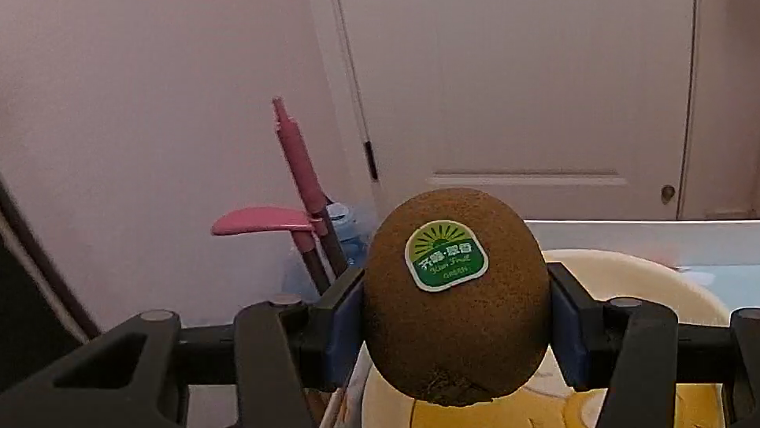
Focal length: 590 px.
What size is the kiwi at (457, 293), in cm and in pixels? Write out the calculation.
True size ≈ 5.4 cm
Opposite edges: (457, 188), (457, 406)
Size in the image = 406 - 188 = 218 px
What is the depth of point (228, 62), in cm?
96.5
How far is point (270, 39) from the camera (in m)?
1.10
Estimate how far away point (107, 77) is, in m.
0.67
